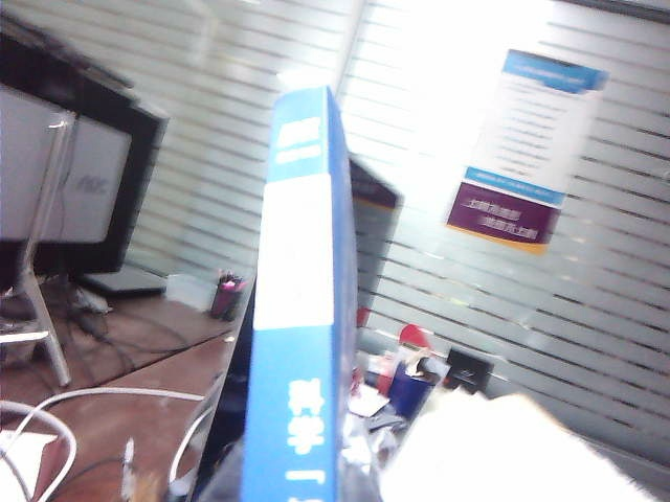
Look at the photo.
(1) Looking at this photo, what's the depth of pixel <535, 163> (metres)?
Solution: 1.40 metres
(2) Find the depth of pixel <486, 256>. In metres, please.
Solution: 1.45 metres
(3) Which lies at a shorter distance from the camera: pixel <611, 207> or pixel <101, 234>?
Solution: pixel <101, 234>
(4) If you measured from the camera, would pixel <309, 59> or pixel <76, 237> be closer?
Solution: pixel <76, 237>
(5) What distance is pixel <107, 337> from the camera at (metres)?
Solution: 1.09 metres
